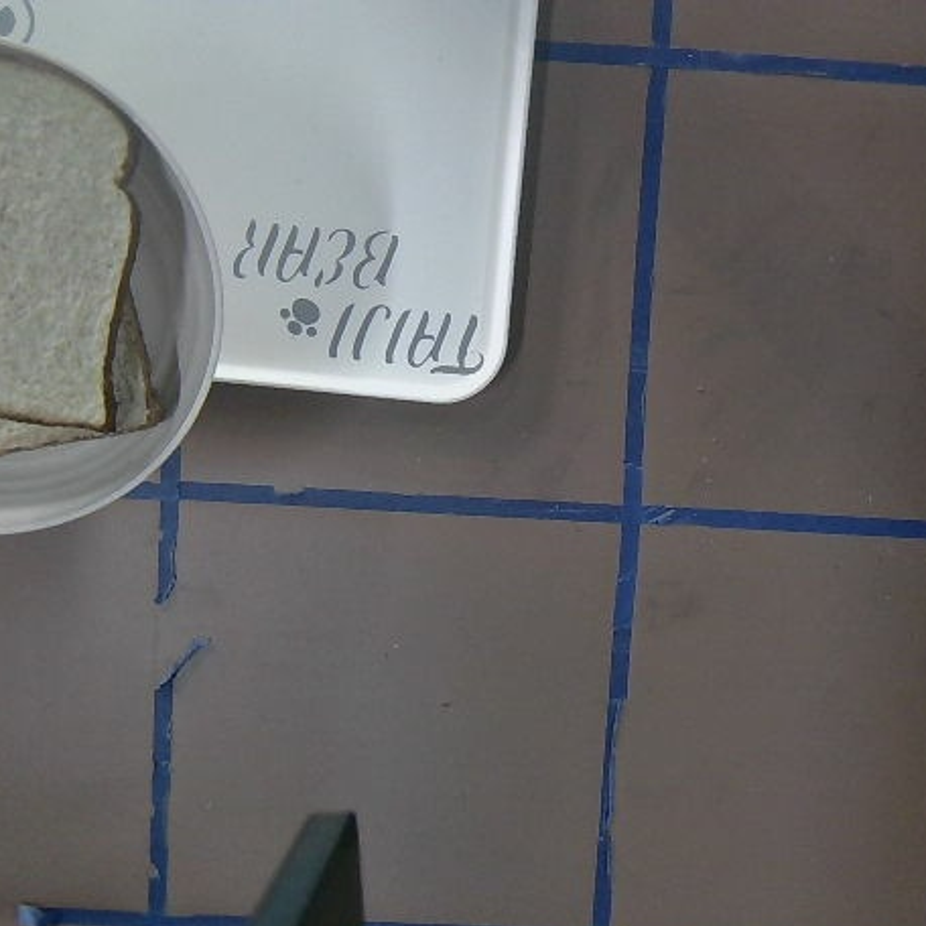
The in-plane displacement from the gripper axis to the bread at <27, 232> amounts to 0.21 m left and 0.13 m up.
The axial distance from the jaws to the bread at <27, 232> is 0.19 m.
